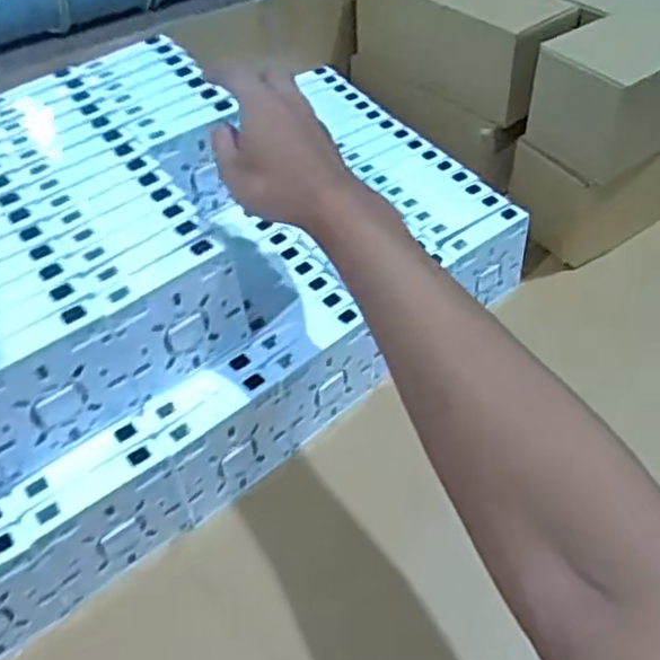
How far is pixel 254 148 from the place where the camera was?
440 millimetres

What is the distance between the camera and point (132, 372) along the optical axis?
483mm

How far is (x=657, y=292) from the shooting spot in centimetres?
66.3

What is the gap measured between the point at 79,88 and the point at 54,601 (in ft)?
1.267

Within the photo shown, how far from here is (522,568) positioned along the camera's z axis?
30.8 cm

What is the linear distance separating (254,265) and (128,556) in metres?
0.227

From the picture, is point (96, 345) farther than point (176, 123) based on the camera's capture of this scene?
No

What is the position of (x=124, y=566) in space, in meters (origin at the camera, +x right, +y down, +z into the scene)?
(-0.134, 0.155, 0.514)

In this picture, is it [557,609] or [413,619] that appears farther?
[413,619]

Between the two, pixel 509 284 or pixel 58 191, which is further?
pixel 509 284

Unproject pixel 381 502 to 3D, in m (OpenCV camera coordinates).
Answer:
(0.040, 0.129, 0.570)

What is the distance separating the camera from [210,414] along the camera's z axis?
502mm

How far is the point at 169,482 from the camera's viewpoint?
0.498 m

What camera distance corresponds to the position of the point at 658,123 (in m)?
0.612

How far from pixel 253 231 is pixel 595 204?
312 mm

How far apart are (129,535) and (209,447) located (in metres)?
0.076

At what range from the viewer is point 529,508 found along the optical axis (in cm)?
30.6

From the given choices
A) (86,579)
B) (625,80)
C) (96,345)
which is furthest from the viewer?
(625,80)

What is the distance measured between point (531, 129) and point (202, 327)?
1.161ft

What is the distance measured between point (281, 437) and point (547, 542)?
0.939 ft

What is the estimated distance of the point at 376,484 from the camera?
0.573m

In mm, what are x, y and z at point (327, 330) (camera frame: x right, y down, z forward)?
(-1, 0, 545)

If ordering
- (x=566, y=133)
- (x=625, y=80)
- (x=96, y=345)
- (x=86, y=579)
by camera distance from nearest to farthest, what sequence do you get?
(x=96, y=345), (x=86, y=579), (x=625, y=80), (x=566, y=133)
